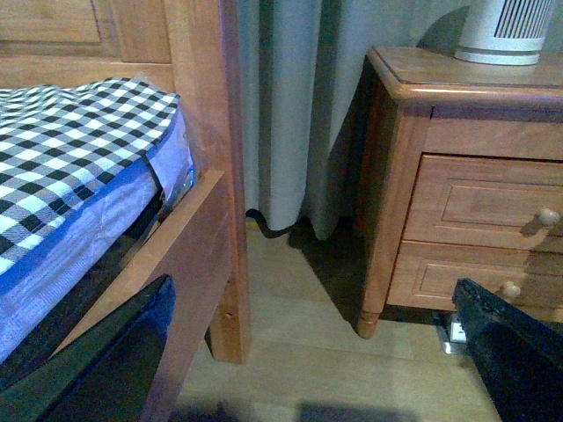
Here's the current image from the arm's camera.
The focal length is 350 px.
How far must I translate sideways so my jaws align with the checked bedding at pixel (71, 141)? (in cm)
left 16.4
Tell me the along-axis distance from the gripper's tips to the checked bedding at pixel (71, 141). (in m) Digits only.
0.174
